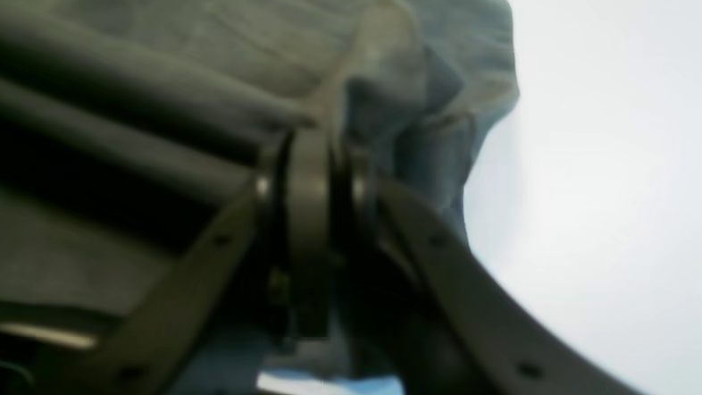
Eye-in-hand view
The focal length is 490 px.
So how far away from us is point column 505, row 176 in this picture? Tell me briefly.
It's roughly 0.217 m from the lens.
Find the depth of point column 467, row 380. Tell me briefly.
About 0.063 m.
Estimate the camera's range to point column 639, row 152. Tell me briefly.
About 0.252 m from the camera.
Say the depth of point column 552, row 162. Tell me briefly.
Looks like 0.229 m.
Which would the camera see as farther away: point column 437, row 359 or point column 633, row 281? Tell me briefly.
Point column 633, row 281 lies farther out.
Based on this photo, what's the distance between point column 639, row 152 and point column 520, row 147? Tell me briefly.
Around 0.073 m, point to point.
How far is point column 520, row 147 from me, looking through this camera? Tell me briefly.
It's 0.225 m away.
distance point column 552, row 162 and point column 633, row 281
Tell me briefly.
I'd say 0.064 m.
